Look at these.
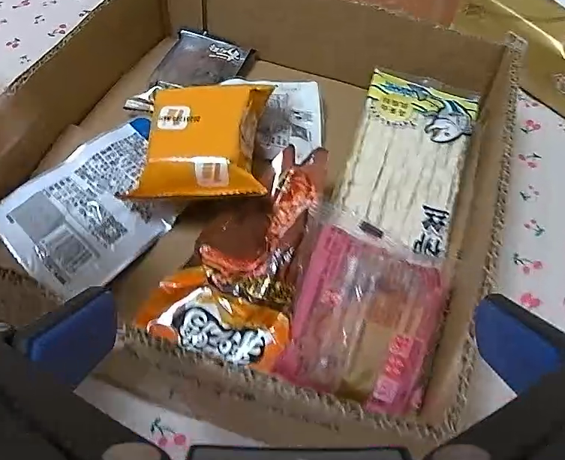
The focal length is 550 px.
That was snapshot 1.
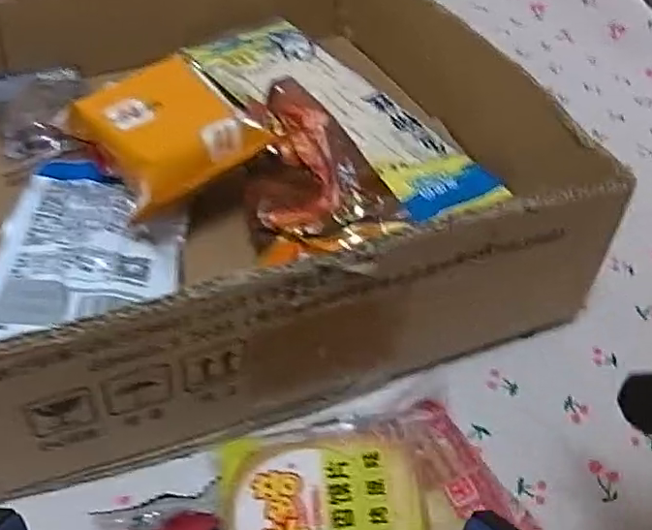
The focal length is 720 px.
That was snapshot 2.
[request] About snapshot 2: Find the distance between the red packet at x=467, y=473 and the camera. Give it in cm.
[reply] 21.2
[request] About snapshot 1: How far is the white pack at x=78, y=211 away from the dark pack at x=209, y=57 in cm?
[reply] 14.2
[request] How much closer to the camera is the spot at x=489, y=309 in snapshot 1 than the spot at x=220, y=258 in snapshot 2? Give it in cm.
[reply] 15.8
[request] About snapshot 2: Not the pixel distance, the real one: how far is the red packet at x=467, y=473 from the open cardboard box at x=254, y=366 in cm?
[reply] 7.4
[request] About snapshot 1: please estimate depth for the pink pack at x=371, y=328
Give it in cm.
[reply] 22.0
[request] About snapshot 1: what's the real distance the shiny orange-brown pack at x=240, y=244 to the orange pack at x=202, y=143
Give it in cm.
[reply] 5.1
